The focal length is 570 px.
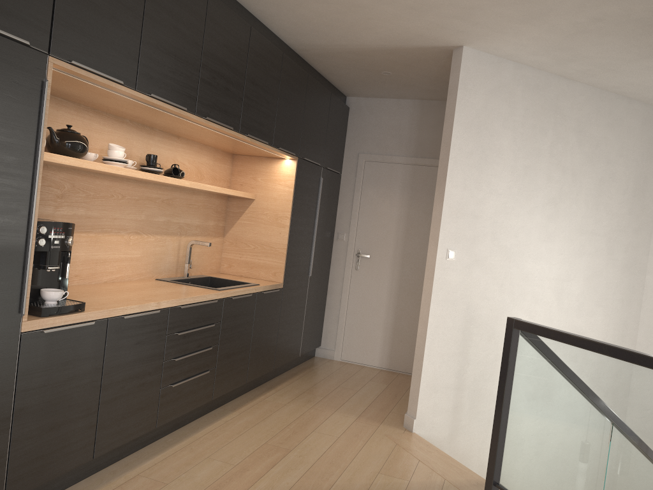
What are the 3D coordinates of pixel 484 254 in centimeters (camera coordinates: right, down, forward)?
(115, 7, 411)

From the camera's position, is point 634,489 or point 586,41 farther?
point 586,41

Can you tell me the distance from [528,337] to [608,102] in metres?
2.60

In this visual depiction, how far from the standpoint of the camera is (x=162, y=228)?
4017 millimetres

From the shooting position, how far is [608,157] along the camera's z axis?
458cm

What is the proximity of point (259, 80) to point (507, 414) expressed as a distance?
2.61m

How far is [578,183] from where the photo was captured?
4462mm

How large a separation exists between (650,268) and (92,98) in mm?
4584

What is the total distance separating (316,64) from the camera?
474 centimetres

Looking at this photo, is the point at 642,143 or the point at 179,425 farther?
the point at 642,143

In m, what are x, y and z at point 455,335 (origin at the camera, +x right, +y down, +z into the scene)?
(0.93, 0.65, 4.05)

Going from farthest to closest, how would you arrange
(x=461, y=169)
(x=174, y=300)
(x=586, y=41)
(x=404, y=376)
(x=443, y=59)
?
(x=404, y=376) > (x=443, y=59) > (x=461, y=169) > (x=586, y=41) > (x=174, y=300)

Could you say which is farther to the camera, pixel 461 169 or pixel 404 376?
pixel 404 376

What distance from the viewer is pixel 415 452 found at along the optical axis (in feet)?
11.8

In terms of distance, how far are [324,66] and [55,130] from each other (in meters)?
2.45

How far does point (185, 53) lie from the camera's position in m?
3.02

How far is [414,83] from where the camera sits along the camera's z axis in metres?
4.99

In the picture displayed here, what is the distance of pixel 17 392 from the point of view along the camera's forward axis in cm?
225

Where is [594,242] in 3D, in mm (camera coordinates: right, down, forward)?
(2181, -23, 4599)

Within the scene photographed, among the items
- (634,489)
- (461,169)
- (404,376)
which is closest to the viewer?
(634,489)

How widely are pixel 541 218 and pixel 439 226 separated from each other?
37.5 inches

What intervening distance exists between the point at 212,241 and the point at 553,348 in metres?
2.87

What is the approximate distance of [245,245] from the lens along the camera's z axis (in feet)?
15.8
